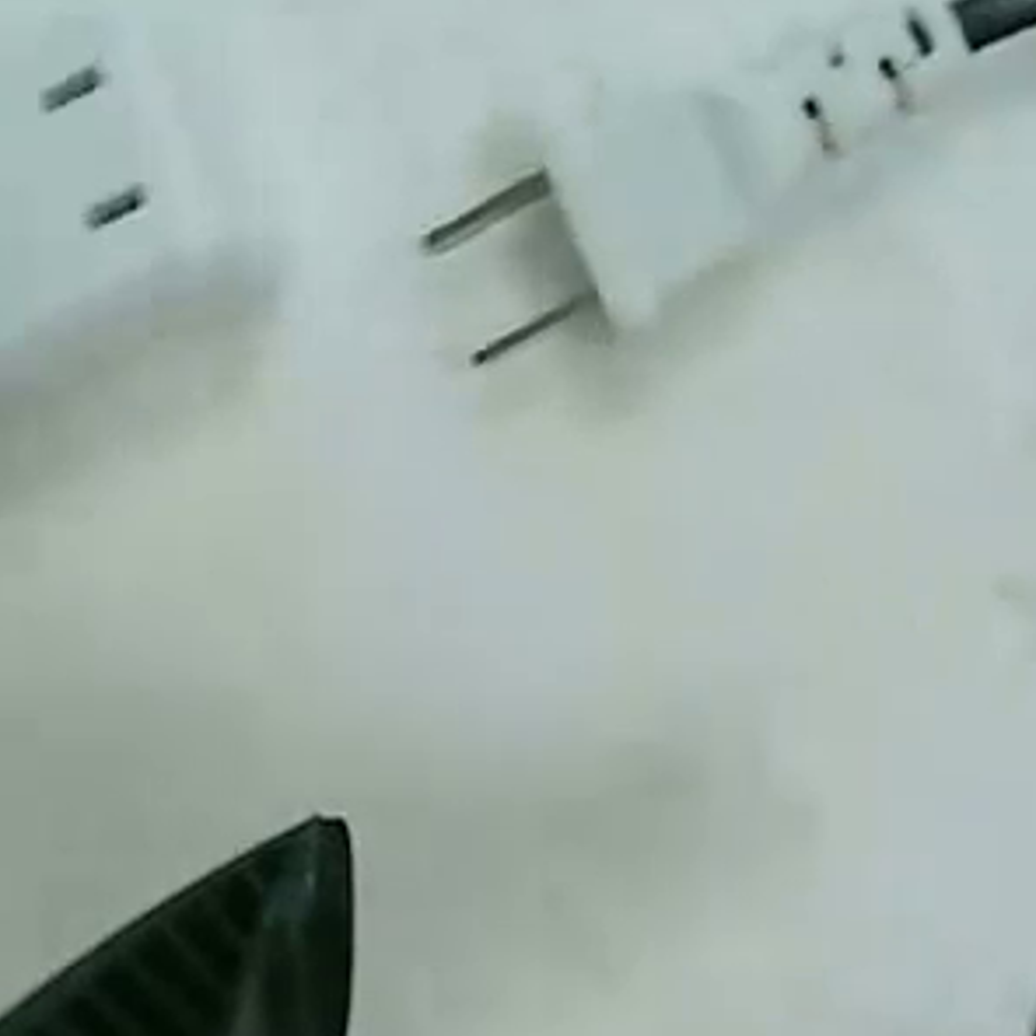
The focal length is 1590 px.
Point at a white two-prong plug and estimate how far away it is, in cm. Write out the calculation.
Location: (666, 180)
Opposite edges: (635, 81), (755, 245)
Span in the image = √((755 − 635)² + (245 − 81)²) = 203 px
Actual span ≈ 2.0 cm
Distance = focal length × actual span ÷ span in the image = 1590 × 2.0 ÷ 203 = 15.7 cm
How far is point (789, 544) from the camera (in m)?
0.166
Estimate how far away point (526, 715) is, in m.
0.176
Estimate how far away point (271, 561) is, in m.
0.180
